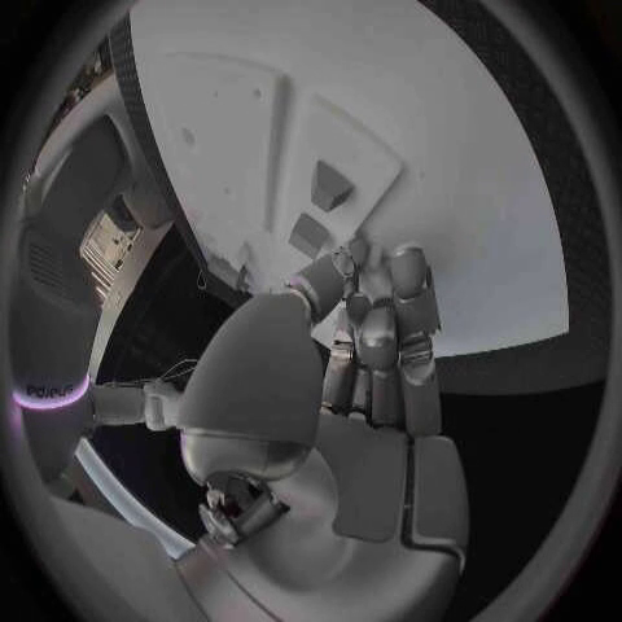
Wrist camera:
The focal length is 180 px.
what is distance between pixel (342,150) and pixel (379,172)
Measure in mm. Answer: 19 millimeters.
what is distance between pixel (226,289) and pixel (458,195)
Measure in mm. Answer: 541 millimeters.
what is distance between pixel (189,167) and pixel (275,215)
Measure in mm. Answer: 102 millimeters.
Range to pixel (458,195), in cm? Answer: 6.1 centimeters.
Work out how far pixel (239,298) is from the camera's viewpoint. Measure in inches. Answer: 19.3 inches.
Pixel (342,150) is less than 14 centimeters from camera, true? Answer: Yes.
